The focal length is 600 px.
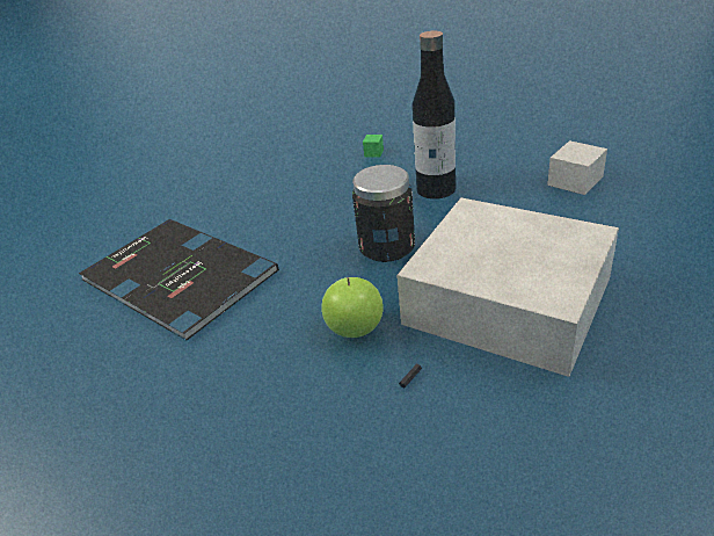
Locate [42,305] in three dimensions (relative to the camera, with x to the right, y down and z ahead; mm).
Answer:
(-413, 50, 784)

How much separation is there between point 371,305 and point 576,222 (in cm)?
25.6

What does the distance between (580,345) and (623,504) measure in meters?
0.168

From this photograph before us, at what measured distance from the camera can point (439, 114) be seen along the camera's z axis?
0.814 metres

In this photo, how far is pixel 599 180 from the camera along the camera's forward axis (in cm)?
88.5

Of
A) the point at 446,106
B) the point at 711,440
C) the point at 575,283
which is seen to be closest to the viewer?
the point at 711,440

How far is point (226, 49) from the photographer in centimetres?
165.7

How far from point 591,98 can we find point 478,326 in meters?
0.713

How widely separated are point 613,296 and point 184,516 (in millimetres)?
505

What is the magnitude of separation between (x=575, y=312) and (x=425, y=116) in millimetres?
377

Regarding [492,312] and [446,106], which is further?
[446,106]

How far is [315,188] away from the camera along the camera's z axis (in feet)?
3.148

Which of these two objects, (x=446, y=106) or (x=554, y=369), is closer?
(x=554, y=369)

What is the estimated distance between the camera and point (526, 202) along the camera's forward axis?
2.816ft

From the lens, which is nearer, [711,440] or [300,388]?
[711,440]

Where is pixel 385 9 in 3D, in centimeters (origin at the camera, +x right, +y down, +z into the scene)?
(8.7, -78.6, 181.6)

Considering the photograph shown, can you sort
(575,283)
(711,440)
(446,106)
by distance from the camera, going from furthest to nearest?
(446,106) > (575,283) > (711,440)

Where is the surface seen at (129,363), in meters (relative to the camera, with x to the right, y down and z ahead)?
(-0.258, 0.108, 0.677)

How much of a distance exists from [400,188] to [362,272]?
121 mm

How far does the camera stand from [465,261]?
0.642 meters

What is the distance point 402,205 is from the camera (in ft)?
2.401

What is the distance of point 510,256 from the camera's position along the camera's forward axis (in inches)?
25.18

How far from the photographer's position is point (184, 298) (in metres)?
0.744
